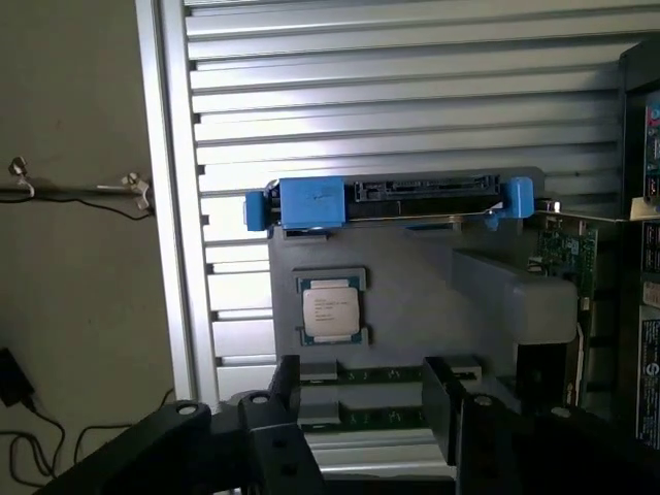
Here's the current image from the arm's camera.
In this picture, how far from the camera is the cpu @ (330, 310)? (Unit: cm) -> 31.0 cm
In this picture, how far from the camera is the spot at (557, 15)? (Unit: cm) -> 30.1 cm
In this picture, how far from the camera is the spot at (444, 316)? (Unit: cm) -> 32.3 cm
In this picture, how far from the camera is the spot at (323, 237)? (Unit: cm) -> 28.1 cm
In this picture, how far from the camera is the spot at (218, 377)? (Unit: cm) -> 33.9 cm
